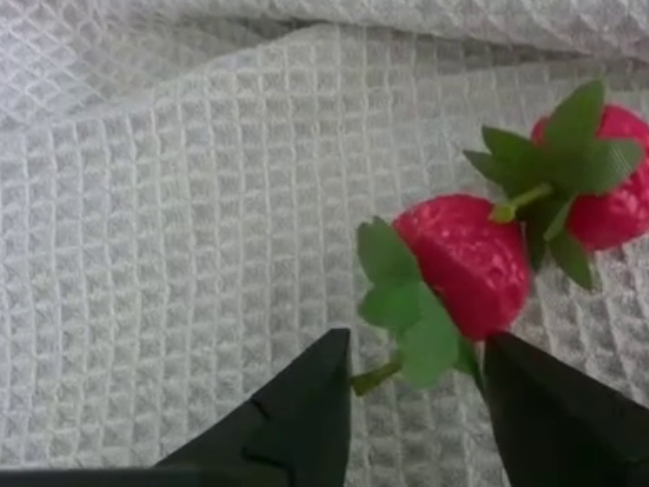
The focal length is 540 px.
Identify whichever of the grey waffle cloth at [100, 212] and the surface at [638, 162] lies farther from the camera.

grey waffle cloth at [100, 212]

Tell me how far it is between the surface at [481, 242] and the grey waffle cloth at [100, 212]. Use millimetres. A rough figure will do. Just the number.

101

how far between the surface at [237, 392] and the surface at [638, 162]
Use millimetres. A rough figure will do. Just the number.

99

I want to know how far the surface at [481, 242] is from the camera. Use millimetres. A rough figure will do. Just the number.

100

